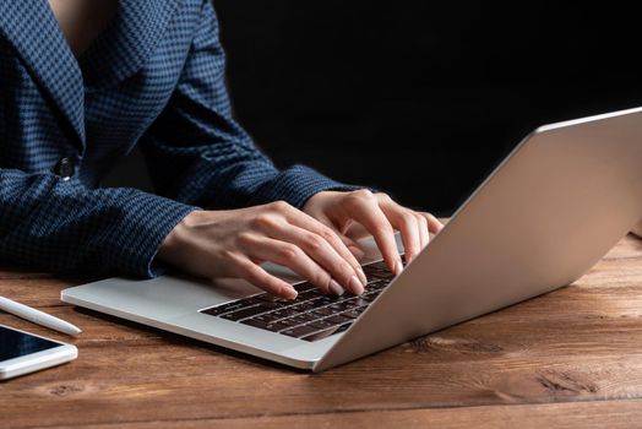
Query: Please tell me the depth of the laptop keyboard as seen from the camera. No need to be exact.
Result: approx. 1.8 m
